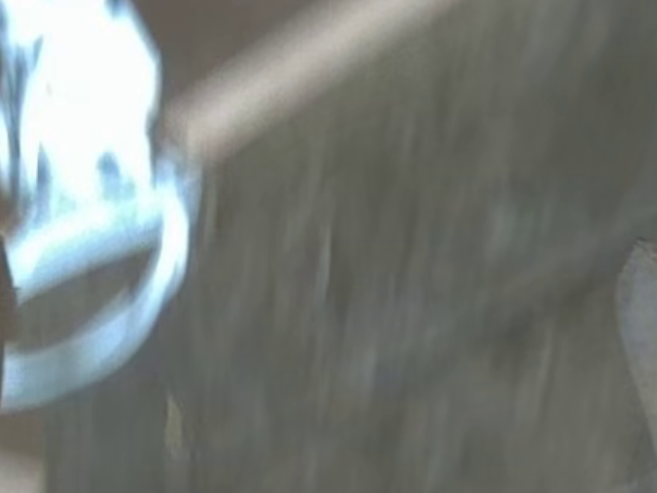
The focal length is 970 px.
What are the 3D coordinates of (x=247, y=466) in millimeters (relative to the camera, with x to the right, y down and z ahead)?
(-35, 93, 402)

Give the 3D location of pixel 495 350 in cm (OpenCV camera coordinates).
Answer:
(6.1, 3.9, 37.1)

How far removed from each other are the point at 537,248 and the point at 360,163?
8.6cm

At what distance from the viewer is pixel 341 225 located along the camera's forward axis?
416 millimetres

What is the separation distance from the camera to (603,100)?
1.253ft

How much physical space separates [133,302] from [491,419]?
0.611 feet

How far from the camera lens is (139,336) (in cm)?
45.1

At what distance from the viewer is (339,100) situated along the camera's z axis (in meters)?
0.433

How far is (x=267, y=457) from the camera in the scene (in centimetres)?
39.9

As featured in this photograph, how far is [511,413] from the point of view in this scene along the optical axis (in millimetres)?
359

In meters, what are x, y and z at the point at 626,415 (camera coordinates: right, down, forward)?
(0.102, 0.059, 0.342)

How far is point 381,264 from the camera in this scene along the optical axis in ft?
1.322

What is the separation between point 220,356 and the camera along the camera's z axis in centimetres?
42.6

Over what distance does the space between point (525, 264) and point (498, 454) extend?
0.238ft

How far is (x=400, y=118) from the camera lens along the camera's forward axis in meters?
0.417

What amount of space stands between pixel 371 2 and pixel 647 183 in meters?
0.146

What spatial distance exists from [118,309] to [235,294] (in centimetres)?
6.8
